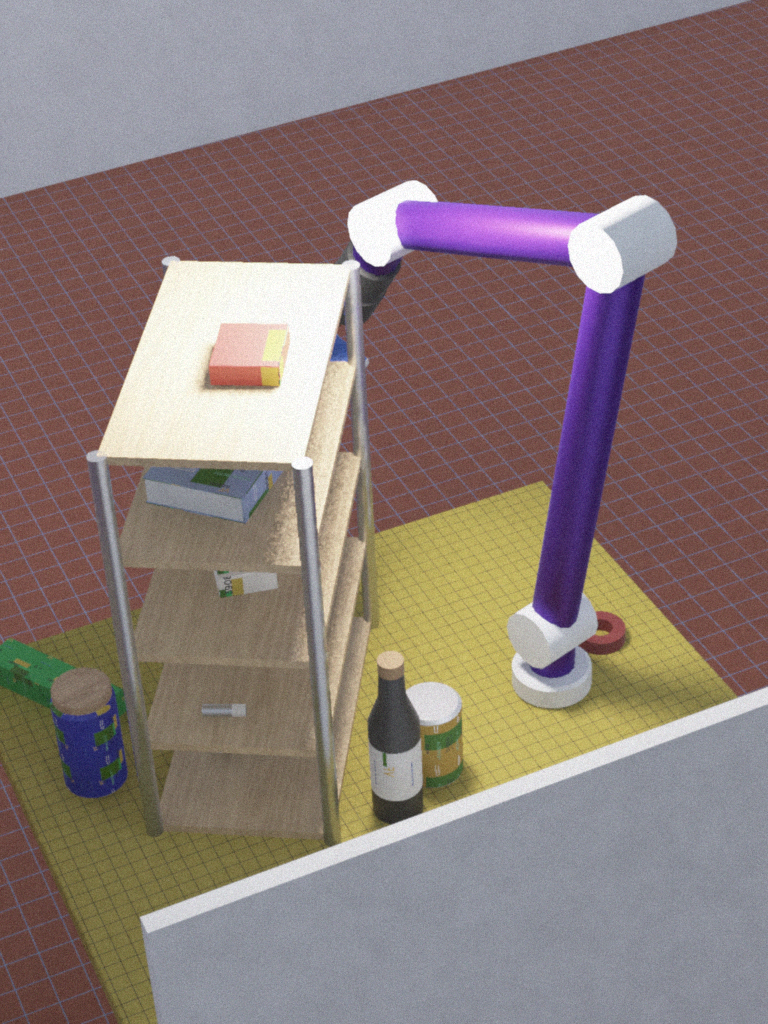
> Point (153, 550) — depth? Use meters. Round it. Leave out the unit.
2.1
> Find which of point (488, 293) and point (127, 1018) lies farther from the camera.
point (488, 293)
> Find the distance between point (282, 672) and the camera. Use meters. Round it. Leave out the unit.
2.4
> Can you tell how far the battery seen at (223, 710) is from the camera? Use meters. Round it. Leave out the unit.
2.3
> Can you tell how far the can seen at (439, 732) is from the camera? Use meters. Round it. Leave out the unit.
2.4
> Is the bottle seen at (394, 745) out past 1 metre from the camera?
Yes.
